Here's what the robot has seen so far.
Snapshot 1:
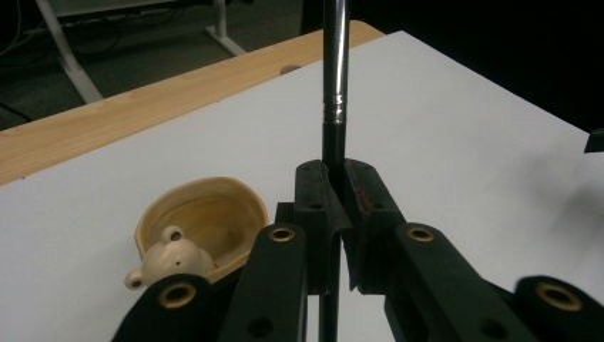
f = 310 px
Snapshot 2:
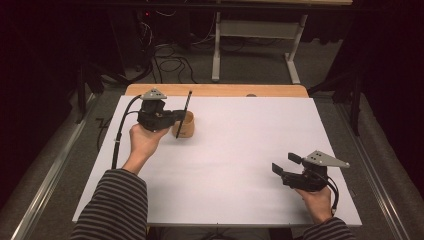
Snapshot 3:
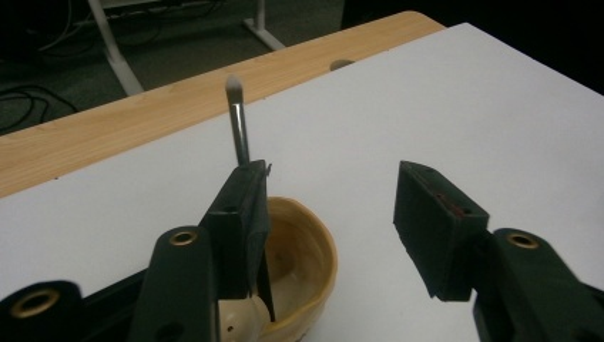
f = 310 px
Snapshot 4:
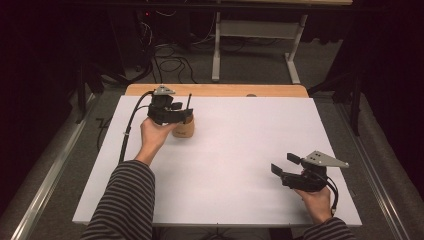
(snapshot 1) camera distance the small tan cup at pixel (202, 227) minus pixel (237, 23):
-168.7 cm
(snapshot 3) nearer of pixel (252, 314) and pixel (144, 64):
pixel (252, 314)
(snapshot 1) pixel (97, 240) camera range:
25.0 cm
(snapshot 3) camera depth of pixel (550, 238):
26.5 cm
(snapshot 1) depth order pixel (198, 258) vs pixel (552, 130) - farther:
pixel (552, 130)
